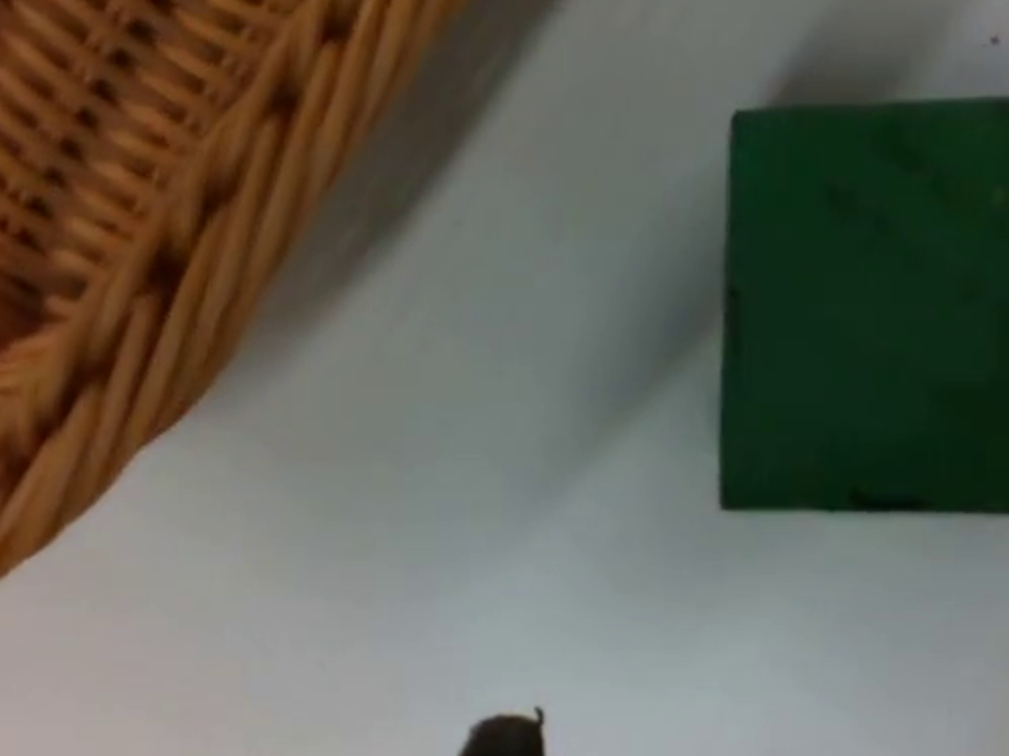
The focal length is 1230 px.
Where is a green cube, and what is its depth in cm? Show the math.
Pixel: (933, 302)
Edge pixels: (932, 509), (939, 101)
Apparent size = sqrt((939 - 932)^2 + (509 - 101)^2) = 408 px
Physical size: about 4.9 cm
Distance from the camera = focal length * physical size / apparent size = 1230 * 4.9 / 408 = 14.8 cm
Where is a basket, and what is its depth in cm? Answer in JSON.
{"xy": [160, 106], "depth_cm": 20.1}
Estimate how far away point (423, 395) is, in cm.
20.9
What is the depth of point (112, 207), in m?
0.203
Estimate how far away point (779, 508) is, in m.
0.153
